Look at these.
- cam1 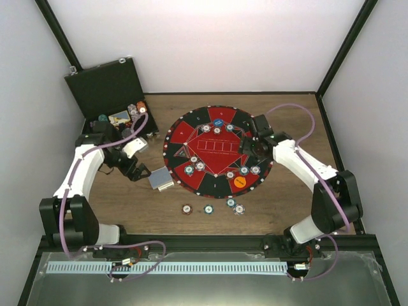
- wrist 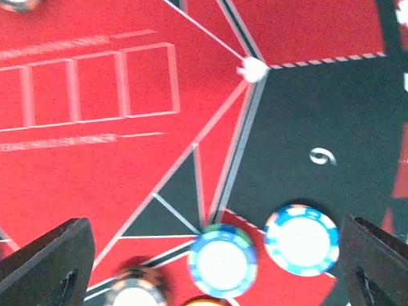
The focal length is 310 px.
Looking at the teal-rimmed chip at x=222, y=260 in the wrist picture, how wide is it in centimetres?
4.0 cm
